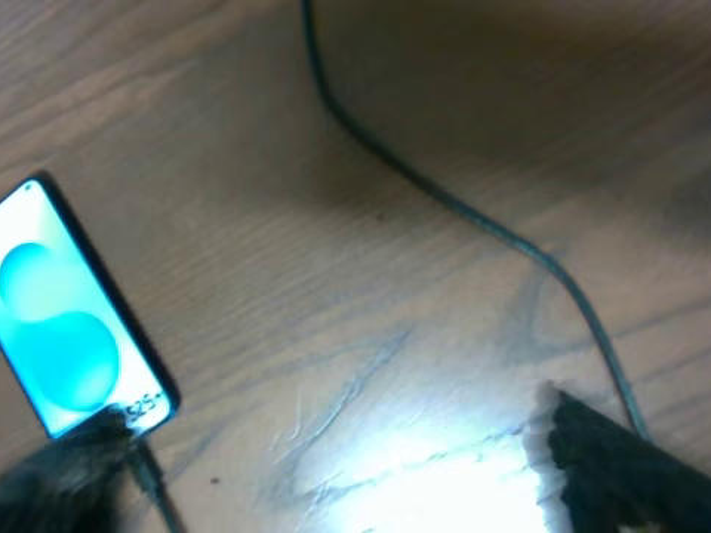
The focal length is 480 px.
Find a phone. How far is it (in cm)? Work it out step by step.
Position in the image: (80, 353)
Endpoints: (4, 354), (116, 287)
Size in the image = sqrt((116 - 4)**2 + (354 - 287)**2) = 131 px
Actual size ~ 7.4 cm
Distance from the camera = focal length * actual size / size in the image = 480 * 7.4 / 131 = 27.1 cm
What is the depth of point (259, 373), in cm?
24.9
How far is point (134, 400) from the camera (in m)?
0.25
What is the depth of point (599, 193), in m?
0.22
